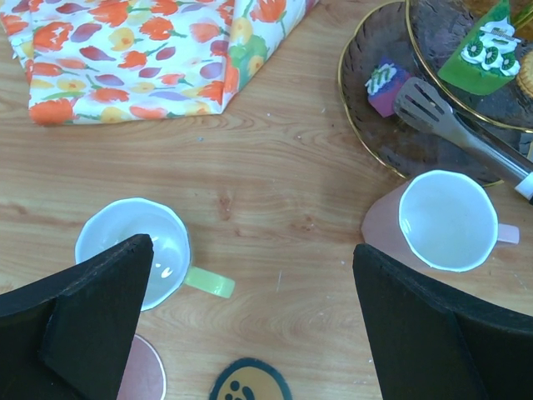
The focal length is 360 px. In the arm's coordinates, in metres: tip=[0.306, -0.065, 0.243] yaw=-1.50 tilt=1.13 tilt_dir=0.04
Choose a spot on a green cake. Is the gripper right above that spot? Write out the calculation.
Green cake: at (481, 67)
Spot straight below the gripper: (236, 278)
Error right in the picture ≈ 0.179 m
Error up in the picture ≈ 0.156 m
Picture right, in the arm's axes = (cos(yaw), sin(yaw)) = (cos(-1.50), sin(-1.50)) = (0.071, -0.997)
Picture up, in the arm's axes = (-sin(yaw), cos(yaw)) = (0.997, 0.071)
Move = error right * picture right + error up * picture up = 0.179 * (0.071, -0.997) + 0.156 * (0.997, 0.071) = (0.168, -0.167) m
New position = tip + move = (0.306, -0.065) + (0.168, -0.167) = (0.474, -0.232) m
Length of the move = sqrt(0.168^2 + (-0.167)^2) = 0.237 m
Lined up (within 0.02 m)? 0.237 >= 0.02, so no
